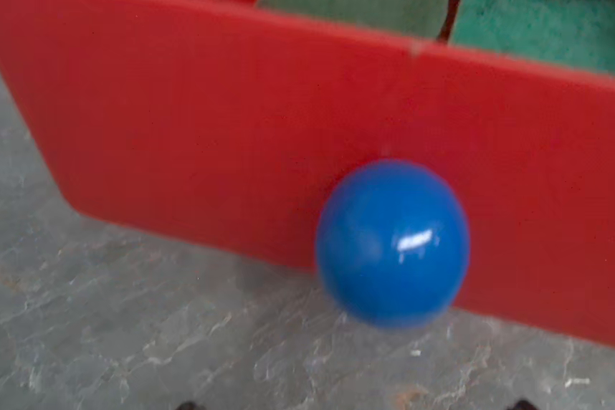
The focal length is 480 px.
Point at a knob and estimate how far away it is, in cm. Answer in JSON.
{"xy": [393, 244], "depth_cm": 8.6}
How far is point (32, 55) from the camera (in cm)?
10.1
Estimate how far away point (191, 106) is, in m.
0.101
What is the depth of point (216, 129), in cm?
10.4
